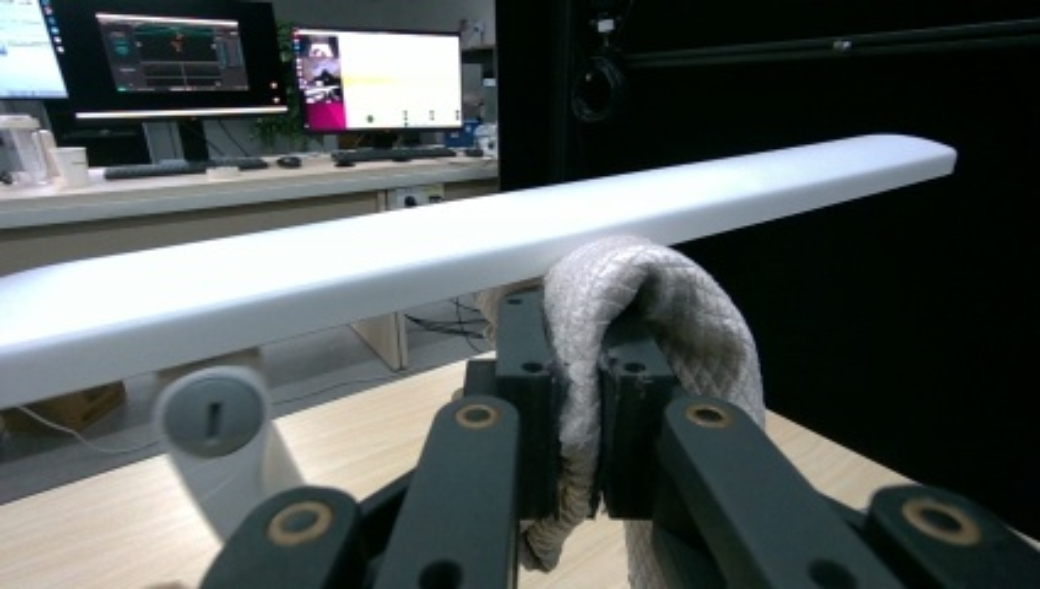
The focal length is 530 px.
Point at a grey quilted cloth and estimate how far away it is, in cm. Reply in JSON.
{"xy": [621, 273], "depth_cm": 9.0}
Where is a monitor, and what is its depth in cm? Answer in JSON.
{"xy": [376, 77], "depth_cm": 197.1}
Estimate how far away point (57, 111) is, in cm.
354.7
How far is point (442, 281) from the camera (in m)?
0.085
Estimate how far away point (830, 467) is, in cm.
50.1
